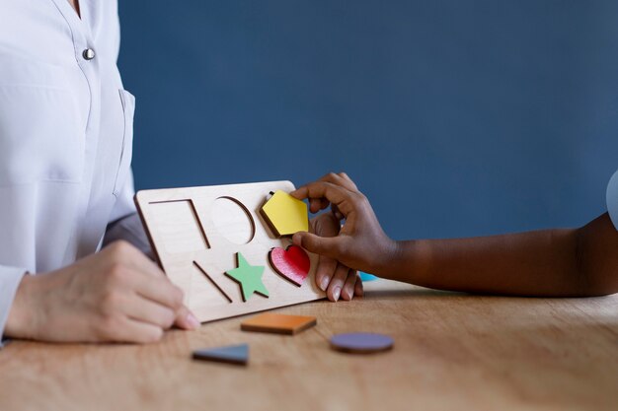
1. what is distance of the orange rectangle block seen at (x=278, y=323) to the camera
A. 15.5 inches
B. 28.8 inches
B
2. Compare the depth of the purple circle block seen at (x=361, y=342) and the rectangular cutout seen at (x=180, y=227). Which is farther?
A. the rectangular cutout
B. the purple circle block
A
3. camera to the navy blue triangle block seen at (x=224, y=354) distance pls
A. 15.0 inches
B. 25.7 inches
B
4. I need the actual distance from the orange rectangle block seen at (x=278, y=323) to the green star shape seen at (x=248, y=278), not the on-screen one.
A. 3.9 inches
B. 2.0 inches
A
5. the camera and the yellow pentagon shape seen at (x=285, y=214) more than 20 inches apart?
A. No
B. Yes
B
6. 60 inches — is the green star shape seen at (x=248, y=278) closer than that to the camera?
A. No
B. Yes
B
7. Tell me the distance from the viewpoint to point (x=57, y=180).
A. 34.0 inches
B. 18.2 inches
A
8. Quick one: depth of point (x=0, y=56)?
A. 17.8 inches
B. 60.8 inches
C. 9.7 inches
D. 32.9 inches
D
